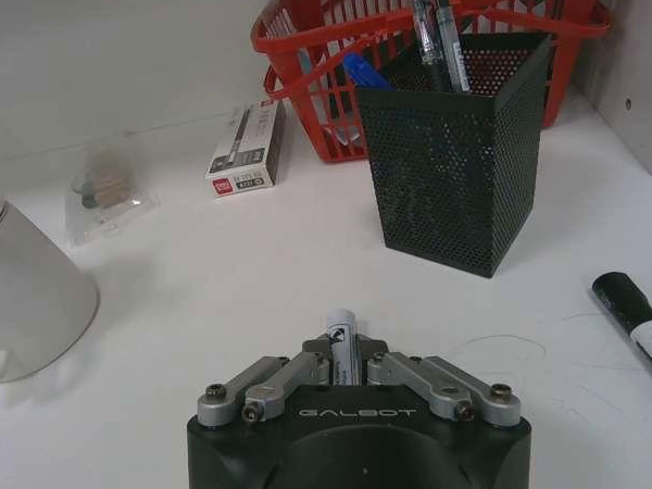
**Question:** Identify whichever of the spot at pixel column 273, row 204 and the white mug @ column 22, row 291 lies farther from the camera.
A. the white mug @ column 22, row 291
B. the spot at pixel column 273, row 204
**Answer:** B. the spot at pixel column 273, row 204

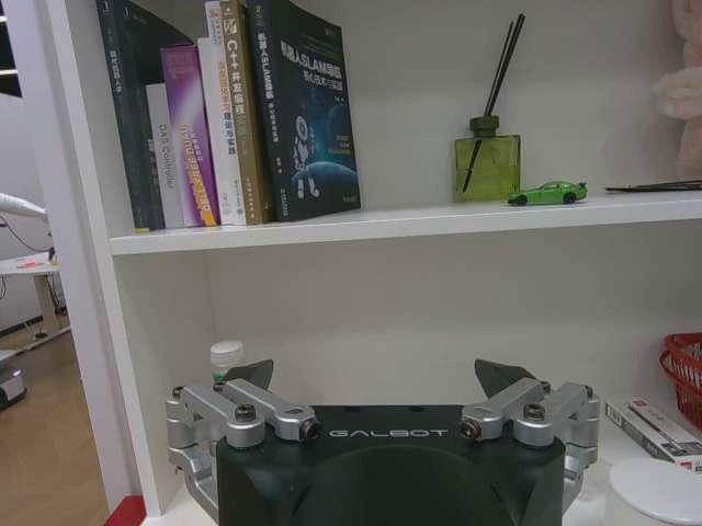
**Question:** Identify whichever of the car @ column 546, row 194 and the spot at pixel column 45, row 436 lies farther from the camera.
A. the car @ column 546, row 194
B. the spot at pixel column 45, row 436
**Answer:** B. the spot at pixel column 45, row 436

